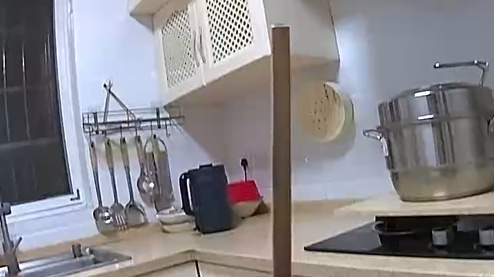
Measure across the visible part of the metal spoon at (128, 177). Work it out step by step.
Physical size ≈ 37.9 cm
Edges: (120, 137), (138, 226)
Apparent size = √((138 − 120)² + (226 − 137)²) = 91 px
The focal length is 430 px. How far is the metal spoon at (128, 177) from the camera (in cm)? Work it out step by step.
Depth = focal length × physical size ÷ apparent size = 430 × 37.9 ÷ 91 = 179.1 cm
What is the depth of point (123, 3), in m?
1.698
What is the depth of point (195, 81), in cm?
157.7
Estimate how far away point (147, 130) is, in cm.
175.3
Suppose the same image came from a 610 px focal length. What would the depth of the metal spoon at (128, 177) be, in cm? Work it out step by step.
Depth = focal length × physical size ÷ apparent size = 610 × 37.9 ÷ 91 = 254.1 cm
